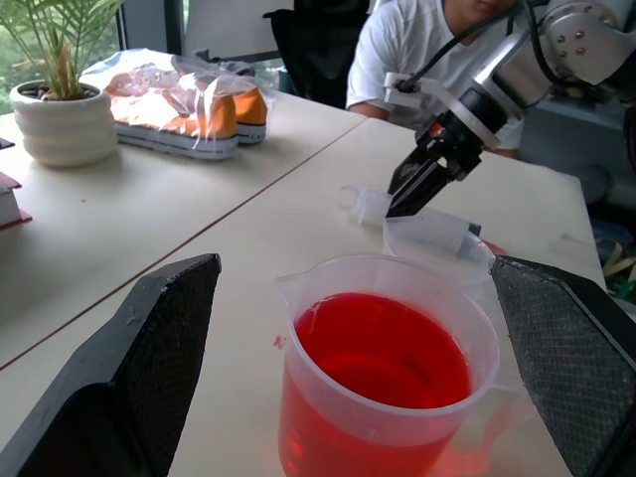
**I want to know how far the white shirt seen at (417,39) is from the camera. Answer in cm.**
91.6 cm

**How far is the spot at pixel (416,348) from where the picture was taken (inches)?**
8.2 in

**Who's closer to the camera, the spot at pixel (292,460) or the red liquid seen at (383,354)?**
the spot at pixel (292,460)

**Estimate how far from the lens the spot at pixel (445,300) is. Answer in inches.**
7.8 in

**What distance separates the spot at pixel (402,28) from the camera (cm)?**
90.5 cm

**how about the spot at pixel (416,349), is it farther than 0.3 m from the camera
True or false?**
false

